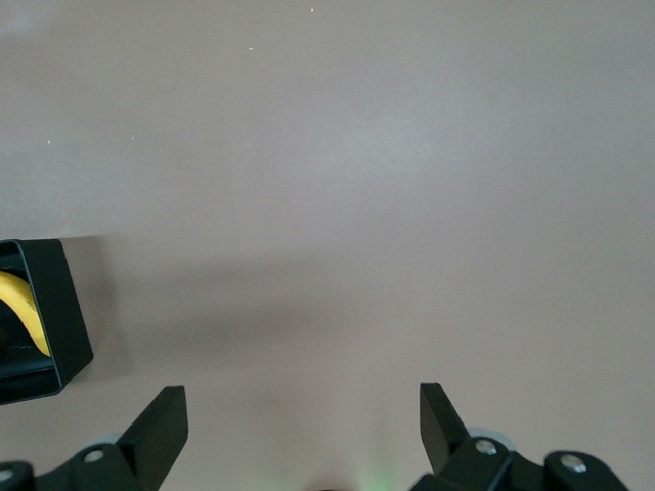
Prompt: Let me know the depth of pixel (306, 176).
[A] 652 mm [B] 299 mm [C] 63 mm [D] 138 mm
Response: A

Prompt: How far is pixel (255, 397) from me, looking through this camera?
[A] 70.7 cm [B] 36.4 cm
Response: A

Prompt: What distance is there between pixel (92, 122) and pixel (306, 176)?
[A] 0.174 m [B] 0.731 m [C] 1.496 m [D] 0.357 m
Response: D

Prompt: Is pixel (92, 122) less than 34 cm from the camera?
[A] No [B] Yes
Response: A

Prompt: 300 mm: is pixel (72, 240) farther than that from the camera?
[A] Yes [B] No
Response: A

